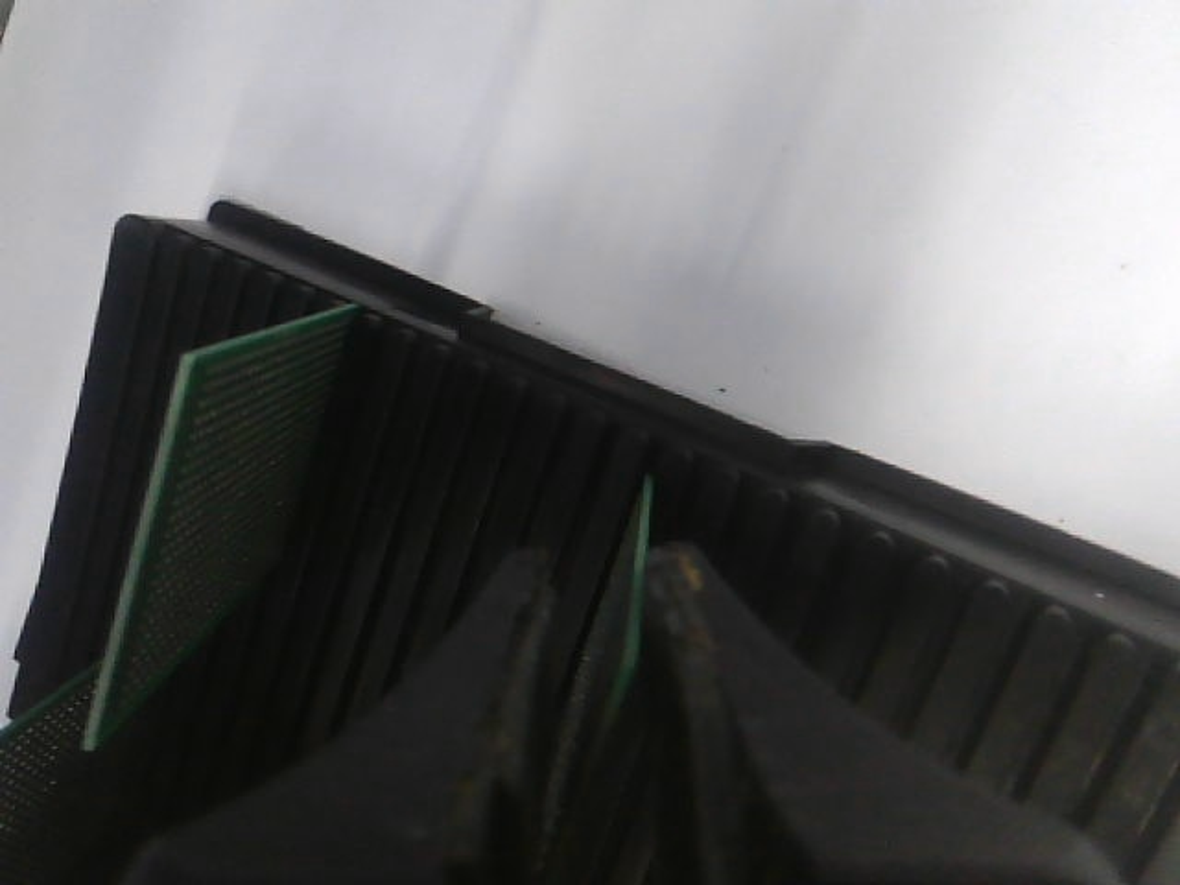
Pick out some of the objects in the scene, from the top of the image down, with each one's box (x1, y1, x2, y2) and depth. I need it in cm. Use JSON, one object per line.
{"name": "black slotted rack", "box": [11, 203, 1180, 881], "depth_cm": 14.3}
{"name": "green circuit board", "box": [85, 306, 360, 750], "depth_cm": 14.9}

